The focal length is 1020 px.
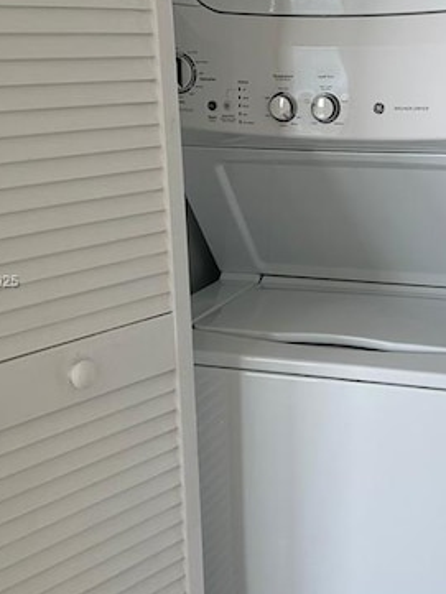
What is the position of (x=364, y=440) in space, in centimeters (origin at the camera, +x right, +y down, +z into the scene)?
(21, 21, 151)

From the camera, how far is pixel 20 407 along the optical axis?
1275 mm

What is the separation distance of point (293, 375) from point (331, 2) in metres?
0.57

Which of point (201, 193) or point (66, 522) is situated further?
point (201, 193)

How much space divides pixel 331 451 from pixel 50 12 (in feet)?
2.45

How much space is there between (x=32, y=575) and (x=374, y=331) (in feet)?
2.03

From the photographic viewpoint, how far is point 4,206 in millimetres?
1225

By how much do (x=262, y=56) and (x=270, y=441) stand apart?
0.60m

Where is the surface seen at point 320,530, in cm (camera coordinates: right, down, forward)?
(15, 36, 158)

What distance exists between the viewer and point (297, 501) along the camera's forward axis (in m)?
1.59

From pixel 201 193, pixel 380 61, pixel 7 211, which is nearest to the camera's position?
pixel 7 211

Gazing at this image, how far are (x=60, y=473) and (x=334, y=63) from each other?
28.6 inches

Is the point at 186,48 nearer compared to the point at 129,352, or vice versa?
the point at 129,352

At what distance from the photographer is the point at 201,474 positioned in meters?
1.64

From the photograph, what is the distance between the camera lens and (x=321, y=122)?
1.57m

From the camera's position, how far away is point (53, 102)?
1262 mm

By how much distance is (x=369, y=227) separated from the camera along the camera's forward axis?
1734mm

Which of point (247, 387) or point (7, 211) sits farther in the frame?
point (247, 387)

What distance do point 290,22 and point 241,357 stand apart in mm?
525

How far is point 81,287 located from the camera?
4.38 ft

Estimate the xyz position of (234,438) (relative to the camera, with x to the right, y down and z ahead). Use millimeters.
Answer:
(20, 222, 1606)

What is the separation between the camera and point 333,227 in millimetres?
1762

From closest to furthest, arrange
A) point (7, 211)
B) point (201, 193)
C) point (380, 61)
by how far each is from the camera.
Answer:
point (7, 211) → point (380, 61) → point (201, 193)
